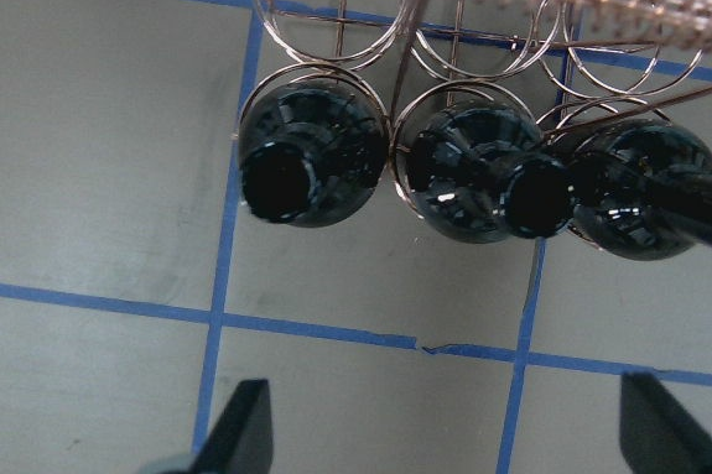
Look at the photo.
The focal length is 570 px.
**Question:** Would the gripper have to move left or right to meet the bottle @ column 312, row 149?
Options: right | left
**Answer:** left

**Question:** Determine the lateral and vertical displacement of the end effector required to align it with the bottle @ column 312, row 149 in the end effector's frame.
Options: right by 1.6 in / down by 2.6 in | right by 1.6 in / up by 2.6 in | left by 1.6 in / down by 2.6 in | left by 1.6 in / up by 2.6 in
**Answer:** left by 1.6 in / up by 2.6 in

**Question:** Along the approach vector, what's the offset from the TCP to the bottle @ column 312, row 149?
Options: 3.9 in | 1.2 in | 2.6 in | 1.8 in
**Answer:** 1.2 in

